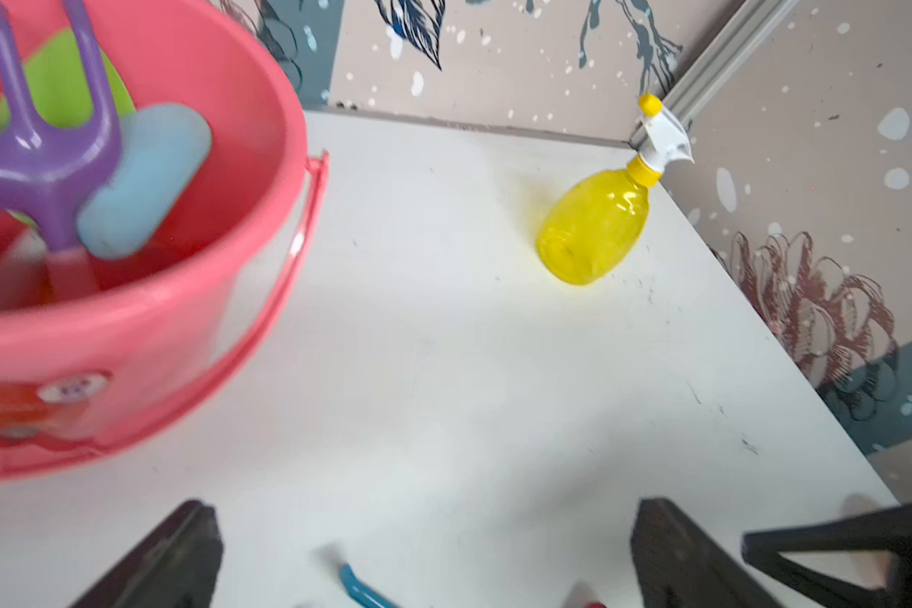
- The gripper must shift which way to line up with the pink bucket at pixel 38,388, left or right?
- Left, I think.
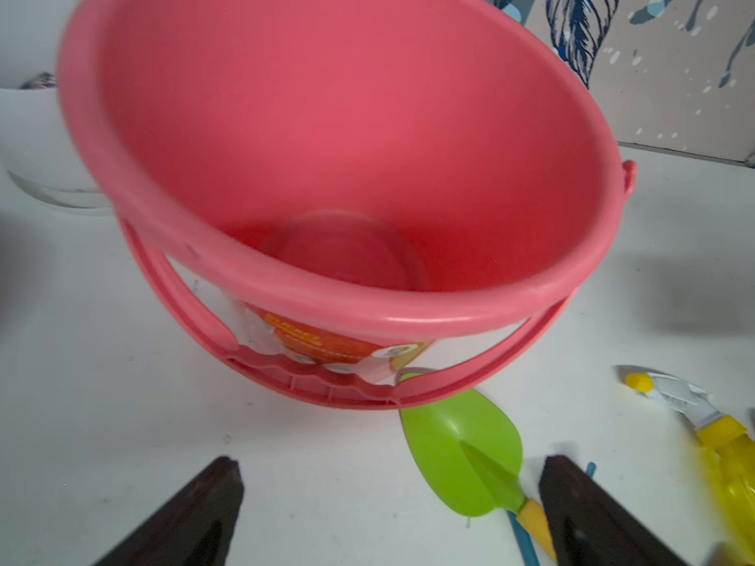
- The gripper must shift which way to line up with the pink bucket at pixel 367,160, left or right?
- Left, I think.
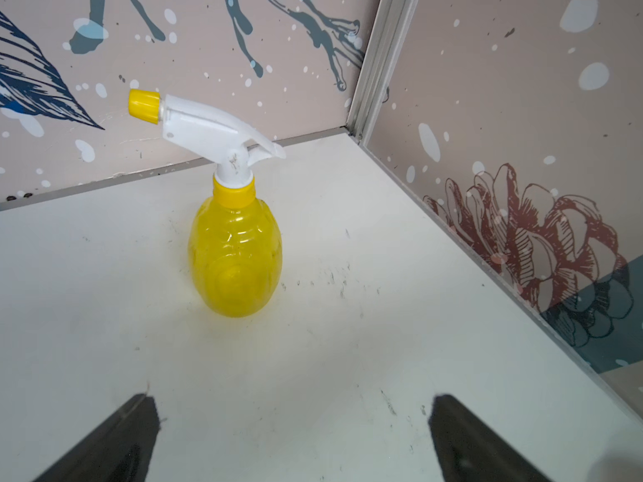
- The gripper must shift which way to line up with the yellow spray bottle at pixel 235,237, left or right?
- Left, I think.
